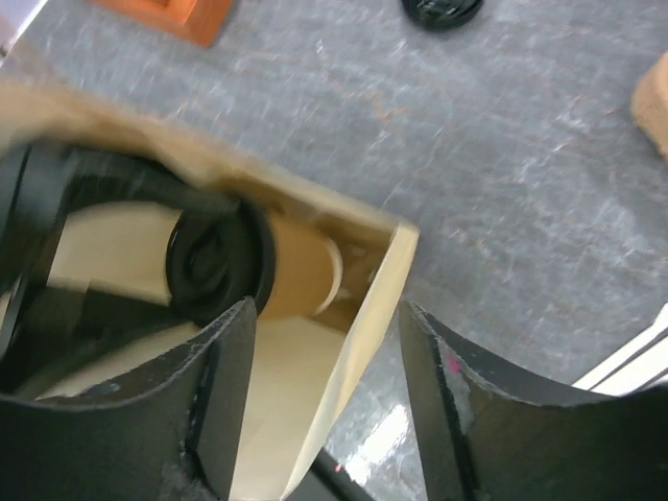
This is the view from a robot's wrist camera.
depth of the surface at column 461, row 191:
40.7 cm
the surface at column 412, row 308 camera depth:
13.3 cm
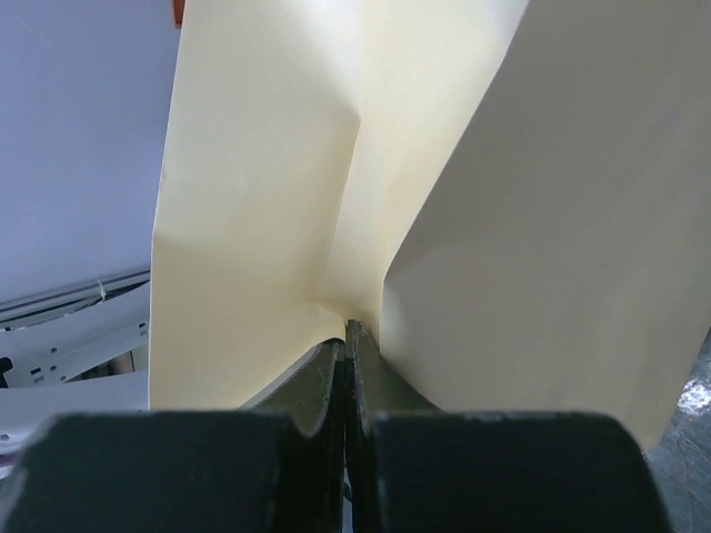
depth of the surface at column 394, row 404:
7.8 cm
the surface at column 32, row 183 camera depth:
66.0 cm
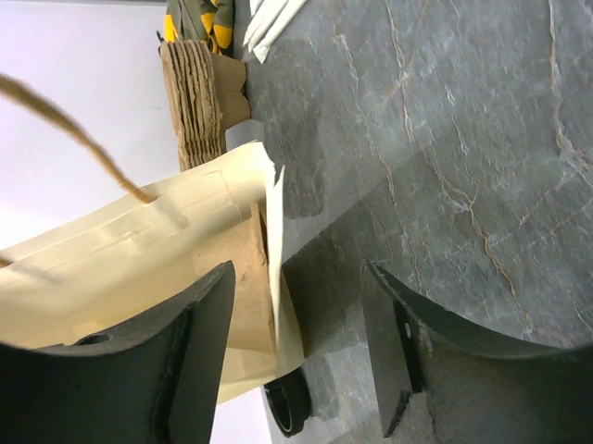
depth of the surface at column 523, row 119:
12.3 cm
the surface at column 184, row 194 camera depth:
18.8 cm
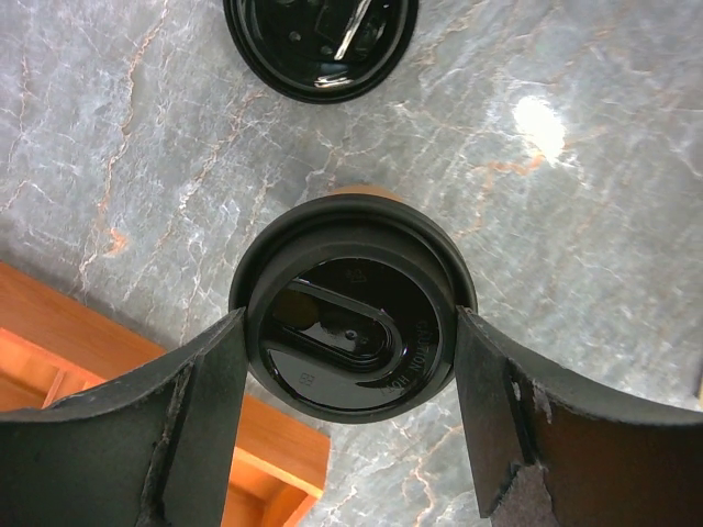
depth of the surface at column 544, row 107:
23.6 cm
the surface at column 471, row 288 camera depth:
14.8 cm
